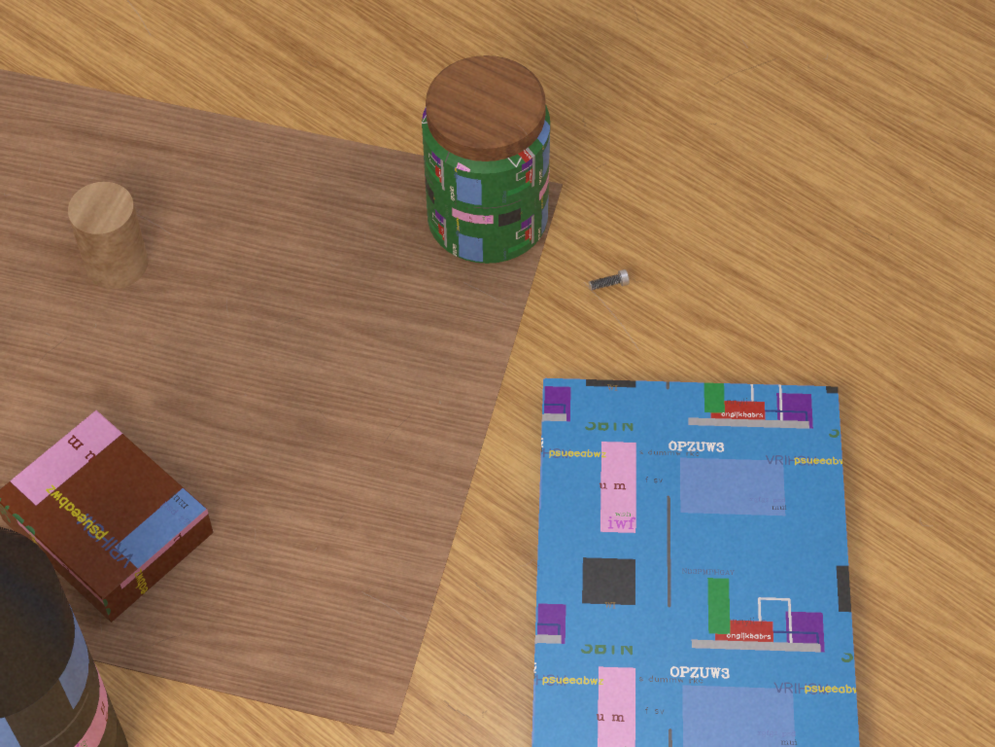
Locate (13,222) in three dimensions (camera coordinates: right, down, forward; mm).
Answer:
(-286, -89, 1191)

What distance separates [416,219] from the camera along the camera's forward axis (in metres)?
1.190

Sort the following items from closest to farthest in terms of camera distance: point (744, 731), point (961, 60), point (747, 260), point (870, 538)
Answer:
point (744, 731) < point (870, 538) < point (747, 260) < point (961, 60)

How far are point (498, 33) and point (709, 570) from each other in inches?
15.71

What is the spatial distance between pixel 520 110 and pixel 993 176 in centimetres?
30.7

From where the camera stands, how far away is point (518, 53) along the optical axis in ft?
4.130

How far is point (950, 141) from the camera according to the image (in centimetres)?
122.0

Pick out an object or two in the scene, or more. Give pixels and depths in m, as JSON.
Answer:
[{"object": "bolt", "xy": [610, 280], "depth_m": 1.159}, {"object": "jar", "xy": [486, 159], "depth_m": 1.088}]

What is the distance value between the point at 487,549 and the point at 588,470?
6.9 centimetres

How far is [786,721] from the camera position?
100.5cm

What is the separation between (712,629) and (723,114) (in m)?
0.353

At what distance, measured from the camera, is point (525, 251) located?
3.833 feet

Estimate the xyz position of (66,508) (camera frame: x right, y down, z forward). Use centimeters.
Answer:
(-22.6, 7.0, 105.6)

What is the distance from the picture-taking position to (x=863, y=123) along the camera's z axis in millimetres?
1228

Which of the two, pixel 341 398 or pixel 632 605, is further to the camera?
pixel 341 398

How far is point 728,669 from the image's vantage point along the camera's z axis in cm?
102.0

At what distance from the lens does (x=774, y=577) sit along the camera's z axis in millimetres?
1048

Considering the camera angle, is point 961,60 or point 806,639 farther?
point 961,60
